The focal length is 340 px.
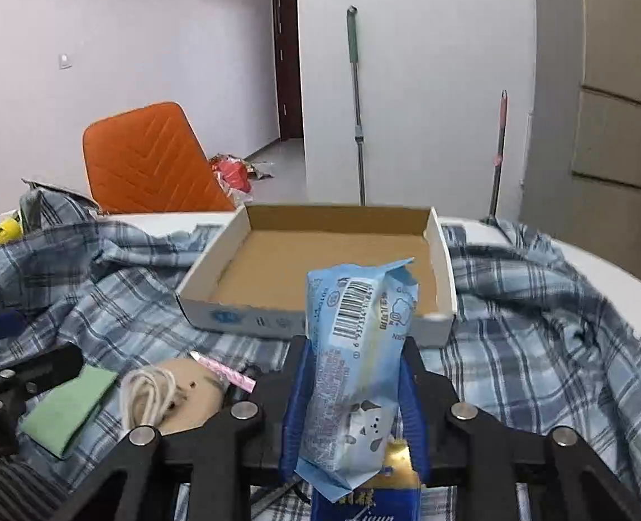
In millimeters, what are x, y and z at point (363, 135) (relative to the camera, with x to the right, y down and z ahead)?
(174, -518, 1348)

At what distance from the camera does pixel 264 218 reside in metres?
0.440

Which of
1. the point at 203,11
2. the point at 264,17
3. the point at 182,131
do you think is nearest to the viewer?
the point at 182,131

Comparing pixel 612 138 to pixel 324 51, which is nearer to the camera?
pixel 612 138

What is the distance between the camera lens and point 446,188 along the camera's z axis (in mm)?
1364

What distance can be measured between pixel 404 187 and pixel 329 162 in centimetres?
34.1

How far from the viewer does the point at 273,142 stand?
4079 mm

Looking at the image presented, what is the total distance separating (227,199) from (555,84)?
1140 mm

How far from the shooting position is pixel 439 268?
12.94 inches

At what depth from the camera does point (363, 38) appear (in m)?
1.137

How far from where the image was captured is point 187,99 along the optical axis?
2.402 m

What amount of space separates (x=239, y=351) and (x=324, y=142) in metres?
1.269

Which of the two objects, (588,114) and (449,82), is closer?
(588,114)

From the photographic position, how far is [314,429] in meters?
0.103

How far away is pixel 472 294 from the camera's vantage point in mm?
322

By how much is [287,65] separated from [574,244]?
3.806 metres

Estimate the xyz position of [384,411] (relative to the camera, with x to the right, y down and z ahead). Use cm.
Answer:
(2.0, 5.0, 10.4)

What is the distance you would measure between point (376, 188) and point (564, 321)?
1.271 m

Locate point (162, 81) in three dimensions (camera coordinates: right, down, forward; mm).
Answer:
(-1180, -1290, 2066)

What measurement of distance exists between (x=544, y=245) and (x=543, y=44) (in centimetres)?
101.3

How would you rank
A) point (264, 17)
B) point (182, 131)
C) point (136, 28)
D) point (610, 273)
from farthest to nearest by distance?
point (264, 17)
point (136, 28)
point (182, 131)
point (610, 273)

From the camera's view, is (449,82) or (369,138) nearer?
(449,82)

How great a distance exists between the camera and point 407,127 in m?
1.281
